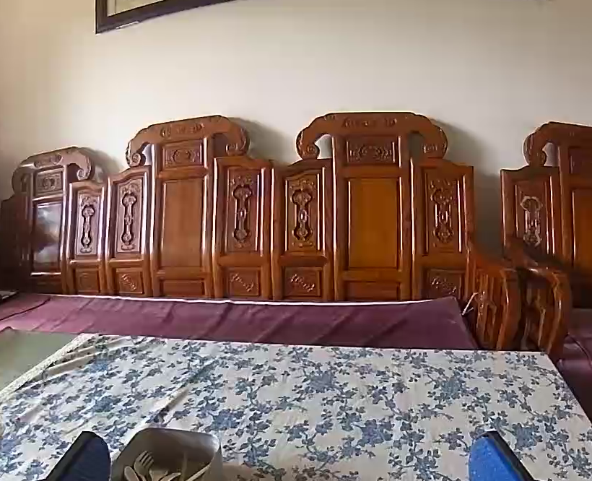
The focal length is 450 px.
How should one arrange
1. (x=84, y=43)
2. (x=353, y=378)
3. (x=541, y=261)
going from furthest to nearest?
(x=84, y=43), (x=541, y=261), (x=353, y=378)

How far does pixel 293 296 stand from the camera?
155.1 cm

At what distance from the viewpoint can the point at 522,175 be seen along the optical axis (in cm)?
140.0

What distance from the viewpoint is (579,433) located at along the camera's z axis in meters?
0.528

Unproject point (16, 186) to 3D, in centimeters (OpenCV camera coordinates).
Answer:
(-134.5, -31.4, 185.7)

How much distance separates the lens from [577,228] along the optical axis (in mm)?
1339

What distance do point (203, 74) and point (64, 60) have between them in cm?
74.5

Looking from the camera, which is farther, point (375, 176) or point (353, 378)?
point (375, 176)

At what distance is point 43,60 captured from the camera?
1779mm

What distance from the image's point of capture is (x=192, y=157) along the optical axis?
1.651m

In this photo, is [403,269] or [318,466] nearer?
[318,466]

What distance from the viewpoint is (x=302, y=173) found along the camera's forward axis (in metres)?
1.569

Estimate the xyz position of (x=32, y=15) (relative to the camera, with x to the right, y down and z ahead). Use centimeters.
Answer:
(-129.2, -120.2, 175.8)

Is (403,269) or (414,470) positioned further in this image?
(403,269)

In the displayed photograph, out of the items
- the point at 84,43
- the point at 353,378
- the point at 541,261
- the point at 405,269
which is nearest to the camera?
the point at 353,378

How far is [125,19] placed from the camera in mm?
1642

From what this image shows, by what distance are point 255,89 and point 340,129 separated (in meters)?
0.365

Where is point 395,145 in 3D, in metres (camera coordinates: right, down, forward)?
(0.341, -0.334, 1.489)

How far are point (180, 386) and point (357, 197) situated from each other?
3.168 feet

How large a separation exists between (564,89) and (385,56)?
67.5 cm

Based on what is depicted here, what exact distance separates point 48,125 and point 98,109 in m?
0.309

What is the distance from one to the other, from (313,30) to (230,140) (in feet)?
1.704

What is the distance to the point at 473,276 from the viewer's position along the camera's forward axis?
132.0 cm
